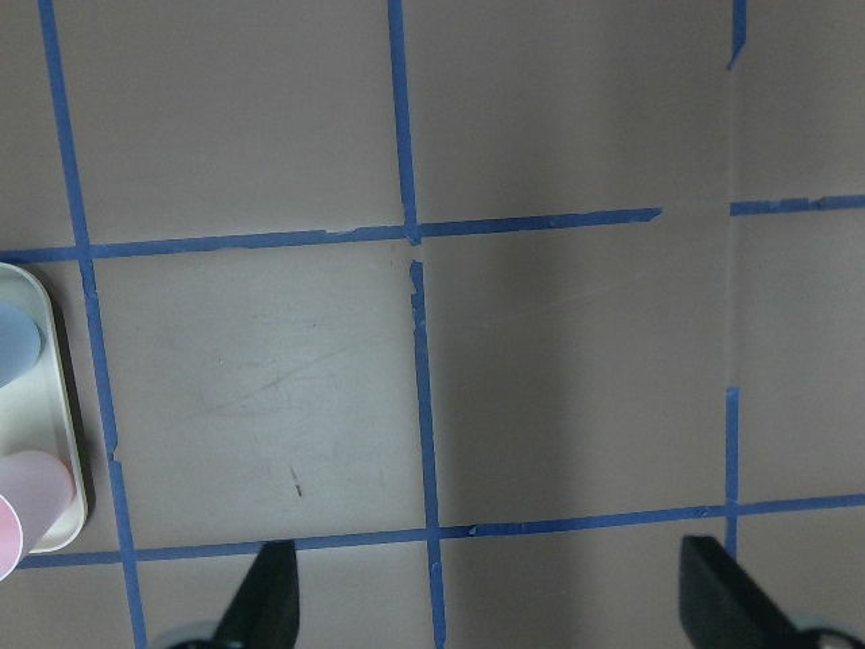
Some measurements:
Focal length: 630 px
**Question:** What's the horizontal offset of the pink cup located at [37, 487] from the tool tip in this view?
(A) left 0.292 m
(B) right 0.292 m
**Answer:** (A) left 0.292 m

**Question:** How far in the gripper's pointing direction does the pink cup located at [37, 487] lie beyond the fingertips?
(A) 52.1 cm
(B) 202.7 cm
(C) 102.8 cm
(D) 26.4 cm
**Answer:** (D) 26.4 cm

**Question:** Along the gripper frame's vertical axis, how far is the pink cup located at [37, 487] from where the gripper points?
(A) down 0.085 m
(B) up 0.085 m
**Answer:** (A) down 0.085 m

